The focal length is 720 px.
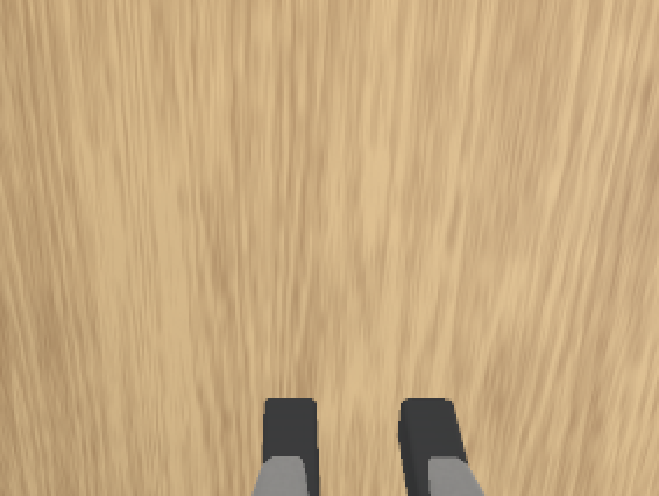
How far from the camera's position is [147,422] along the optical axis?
355 millimetres

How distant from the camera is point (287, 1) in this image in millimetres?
240

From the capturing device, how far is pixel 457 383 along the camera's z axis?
1.007 ft

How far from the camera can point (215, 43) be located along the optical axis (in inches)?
9.93
